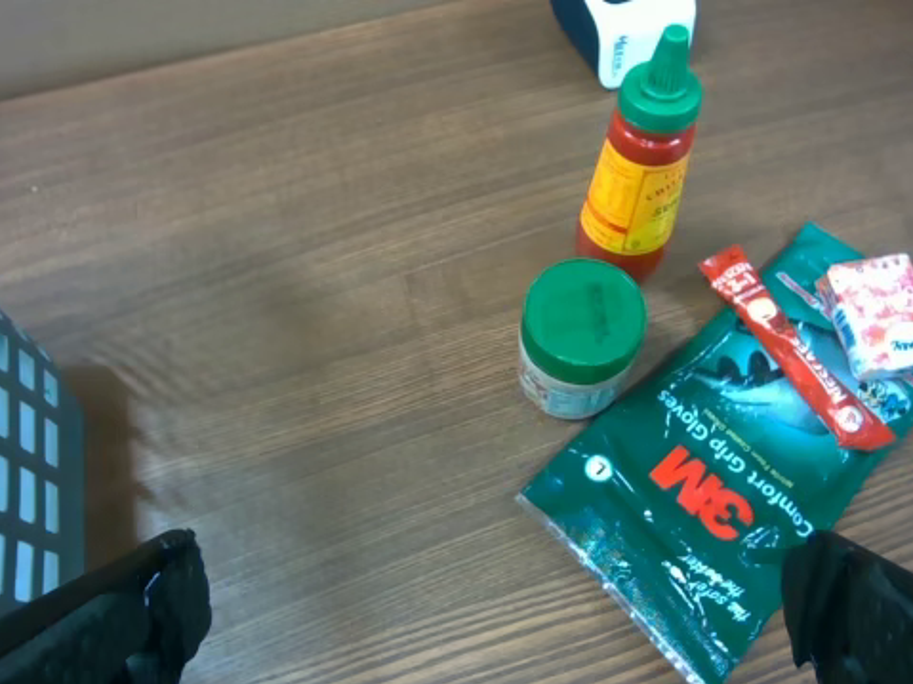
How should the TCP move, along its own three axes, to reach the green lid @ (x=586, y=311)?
right 43 mm, down 56 mm, forward 230 mm

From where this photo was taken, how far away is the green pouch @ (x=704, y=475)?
355 mm

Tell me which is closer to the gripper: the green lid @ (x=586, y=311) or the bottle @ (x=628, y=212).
the green lid

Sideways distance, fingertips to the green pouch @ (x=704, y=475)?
right 115 mm

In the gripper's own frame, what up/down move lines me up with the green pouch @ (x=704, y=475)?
down 152 mm

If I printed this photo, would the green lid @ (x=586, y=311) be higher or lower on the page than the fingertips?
higher

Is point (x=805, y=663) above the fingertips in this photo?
no

